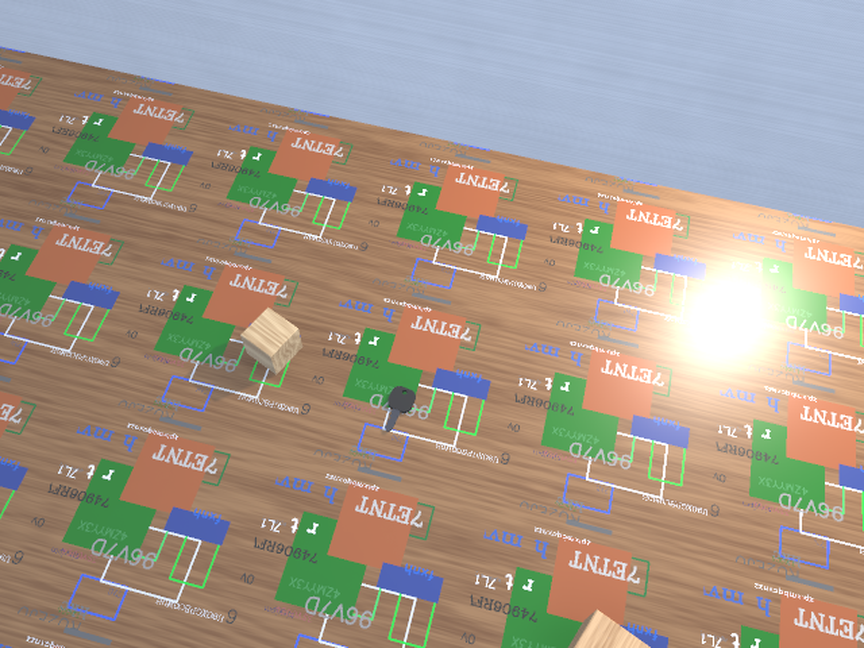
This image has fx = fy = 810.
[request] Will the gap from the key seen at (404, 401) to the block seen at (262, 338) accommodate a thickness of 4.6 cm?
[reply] yes
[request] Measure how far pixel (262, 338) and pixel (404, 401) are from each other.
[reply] ~12.2 cm
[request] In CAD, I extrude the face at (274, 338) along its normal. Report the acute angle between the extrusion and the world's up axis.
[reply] ~1°
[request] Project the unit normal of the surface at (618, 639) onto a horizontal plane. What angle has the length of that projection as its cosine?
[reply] ~90°
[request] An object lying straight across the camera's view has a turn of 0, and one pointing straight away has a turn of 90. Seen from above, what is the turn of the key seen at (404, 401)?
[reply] ~68°
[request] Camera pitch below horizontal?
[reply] ~61°
